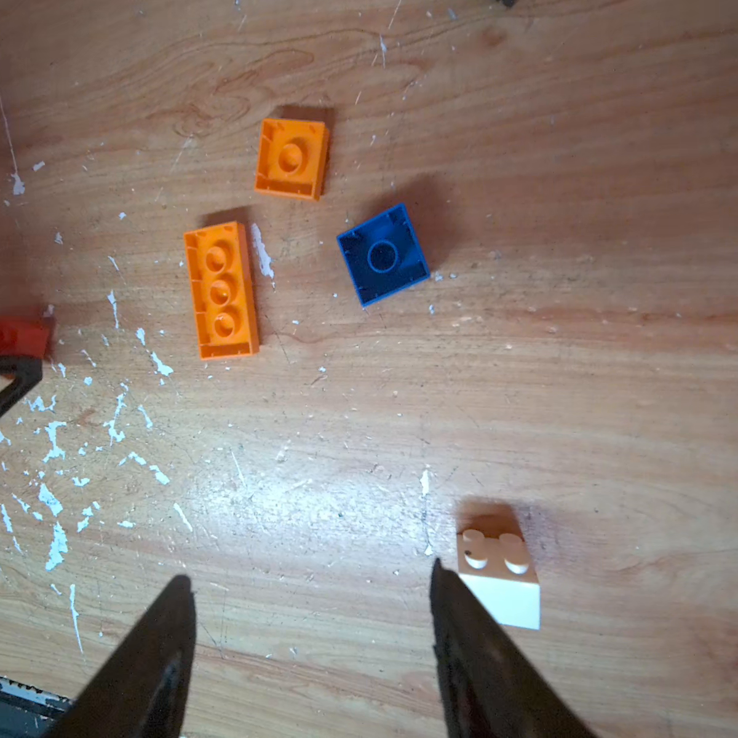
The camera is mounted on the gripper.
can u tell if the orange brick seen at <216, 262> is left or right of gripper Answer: I'm going with left.
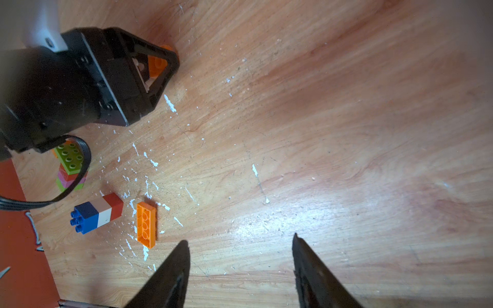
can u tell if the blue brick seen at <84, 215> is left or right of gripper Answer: I'm going with left.
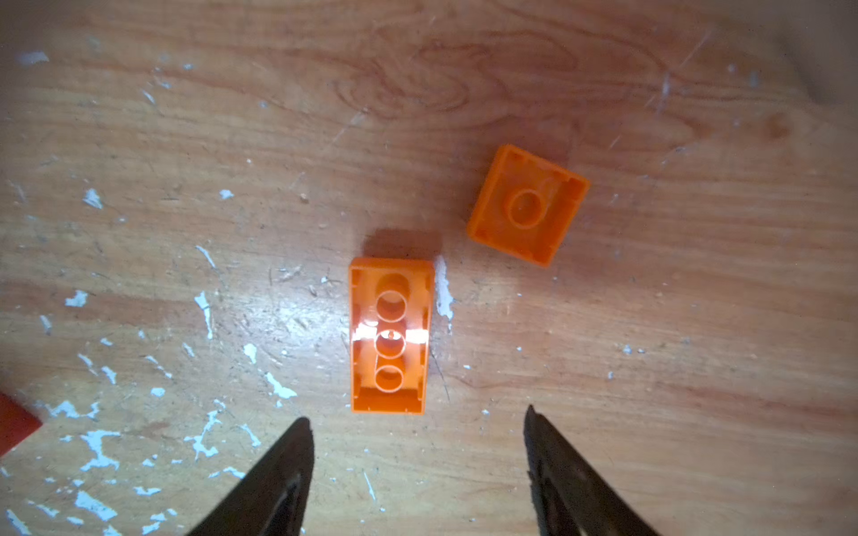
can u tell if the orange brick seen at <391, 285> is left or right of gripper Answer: I'm going with left.
